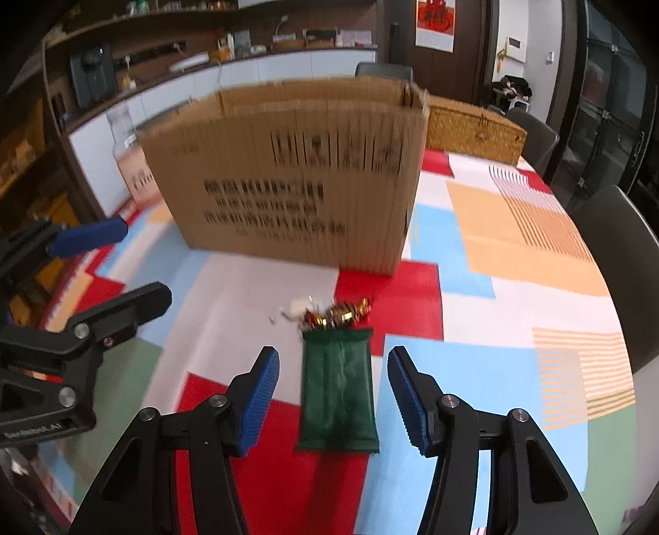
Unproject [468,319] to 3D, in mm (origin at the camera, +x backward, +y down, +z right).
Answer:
(-202, 32, 119)

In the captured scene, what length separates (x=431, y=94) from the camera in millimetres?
1692

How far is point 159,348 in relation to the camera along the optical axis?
7.42 inches

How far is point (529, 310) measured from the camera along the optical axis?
0.203 m

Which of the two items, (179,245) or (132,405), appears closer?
(132,405)

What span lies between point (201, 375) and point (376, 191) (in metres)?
0.191

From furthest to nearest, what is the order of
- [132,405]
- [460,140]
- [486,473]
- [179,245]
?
1. [460,140]
2. [179,245]
3. [132,405]
4. [486,473]

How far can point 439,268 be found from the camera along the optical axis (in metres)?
0.238

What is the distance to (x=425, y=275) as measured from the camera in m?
0.233

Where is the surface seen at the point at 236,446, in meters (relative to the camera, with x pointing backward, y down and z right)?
(-0.061, 0.049, -0.029)

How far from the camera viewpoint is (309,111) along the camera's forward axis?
0.120m

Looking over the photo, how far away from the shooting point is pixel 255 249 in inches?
9.39

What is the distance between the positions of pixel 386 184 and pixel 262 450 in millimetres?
197

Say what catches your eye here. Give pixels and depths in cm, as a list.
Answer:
- dark green packet (338, 391): 16.2 cm
- gold-and-red wrapped candy (338, 315): 19.1 cm
- white wrapped candy (299, 307): 20.3 cm
- wicker box (474, 130): 37.7 cm

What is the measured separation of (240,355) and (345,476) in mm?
122

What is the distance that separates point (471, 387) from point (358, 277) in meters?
0.139

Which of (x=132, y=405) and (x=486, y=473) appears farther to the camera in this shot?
(x=132, y=405)

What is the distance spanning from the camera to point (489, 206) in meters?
0.309
